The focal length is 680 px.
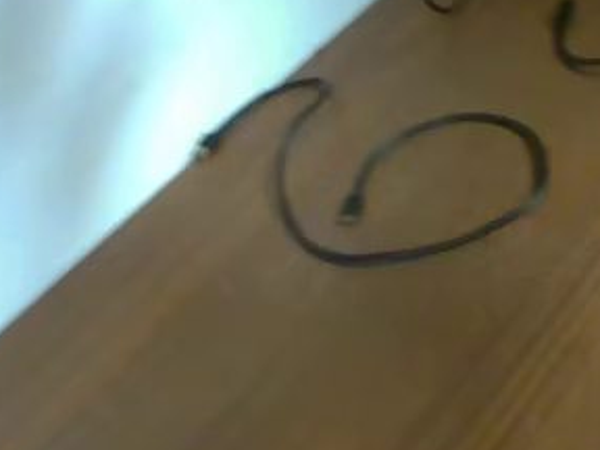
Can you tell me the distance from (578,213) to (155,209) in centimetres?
37.9

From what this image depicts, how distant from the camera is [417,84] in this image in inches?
24.96

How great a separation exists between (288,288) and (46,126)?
0.255m

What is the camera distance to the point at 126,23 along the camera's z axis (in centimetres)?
60.0

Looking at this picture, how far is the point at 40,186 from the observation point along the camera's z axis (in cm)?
58.7

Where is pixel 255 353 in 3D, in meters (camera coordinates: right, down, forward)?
(-0.030, 0.088, 0.468)

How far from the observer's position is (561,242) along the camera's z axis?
1.425 feet

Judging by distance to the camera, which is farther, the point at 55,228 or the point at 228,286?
the point at 55,228

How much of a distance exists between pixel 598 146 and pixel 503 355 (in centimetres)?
19.0

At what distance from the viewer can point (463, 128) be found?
22.06 inches

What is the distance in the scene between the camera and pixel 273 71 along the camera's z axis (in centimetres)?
72.6

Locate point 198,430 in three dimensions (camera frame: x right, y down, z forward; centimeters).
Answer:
(-6.5, 13.2, 43.9)

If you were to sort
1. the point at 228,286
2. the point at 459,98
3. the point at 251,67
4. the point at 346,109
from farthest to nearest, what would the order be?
the point at 251,67
the point at 346,109
the point at 459,98
the point at 228,286

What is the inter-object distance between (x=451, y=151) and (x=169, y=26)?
0.940ft

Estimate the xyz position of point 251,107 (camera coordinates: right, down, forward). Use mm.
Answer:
(-51, -125, 715)

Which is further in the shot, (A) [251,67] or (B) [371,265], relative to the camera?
(A) [251,67]

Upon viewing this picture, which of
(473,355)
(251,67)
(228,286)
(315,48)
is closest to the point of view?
(473,355)

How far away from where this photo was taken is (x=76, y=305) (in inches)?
22.97

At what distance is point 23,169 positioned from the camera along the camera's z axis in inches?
22.59

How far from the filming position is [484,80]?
600 mm

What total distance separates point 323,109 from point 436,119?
12.9 centimetres

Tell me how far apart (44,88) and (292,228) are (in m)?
0.238

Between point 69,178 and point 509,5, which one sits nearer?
point 69,178
